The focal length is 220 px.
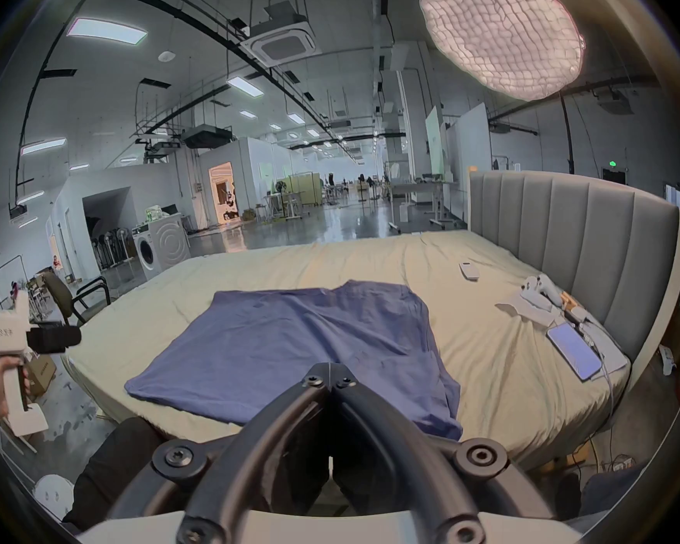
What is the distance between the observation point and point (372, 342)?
0.43 meters

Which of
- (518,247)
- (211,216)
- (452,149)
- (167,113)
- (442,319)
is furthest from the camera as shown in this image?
(211,216)

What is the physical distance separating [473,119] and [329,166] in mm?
5392

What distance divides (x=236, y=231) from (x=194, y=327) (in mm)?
5647

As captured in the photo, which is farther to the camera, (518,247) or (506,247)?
(506,247)

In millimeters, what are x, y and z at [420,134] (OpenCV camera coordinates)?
(2213, -3695, 4961)

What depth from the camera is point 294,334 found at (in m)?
0.49

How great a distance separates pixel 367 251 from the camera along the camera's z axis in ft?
3.30

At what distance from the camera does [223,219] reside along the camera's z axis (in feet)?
23.04

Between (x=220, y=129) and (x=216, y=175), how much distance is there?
167.5 cm

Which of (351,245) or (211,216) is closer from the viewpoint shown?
(351,245)

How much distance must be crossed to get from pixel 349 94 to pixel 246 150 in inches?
159.15

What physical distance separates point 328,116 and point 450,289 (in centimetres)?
819.7

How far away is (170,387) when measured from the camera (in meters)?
0.32

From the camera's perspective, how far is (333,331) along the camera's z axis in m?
0.48

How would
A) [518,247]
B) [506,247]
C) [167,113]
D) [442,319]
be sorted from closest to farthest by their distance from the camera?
[442,319] < [518,247] < [506,247] < [167,113]

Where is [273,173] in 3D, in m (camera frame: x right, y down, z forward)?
(-2.278, -3.431, 6.888)

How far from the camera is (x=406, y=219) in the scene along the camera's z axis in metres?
3.77

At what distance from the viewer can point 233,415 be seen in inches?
11.21

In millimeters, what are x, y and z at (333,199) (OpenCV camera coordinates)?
(-202, -2369, 6887)

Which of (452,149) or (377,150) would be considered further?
(377,150)

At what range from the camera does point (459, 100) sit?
16.210 ft

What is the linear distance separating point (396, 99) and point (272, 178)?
4.94 m
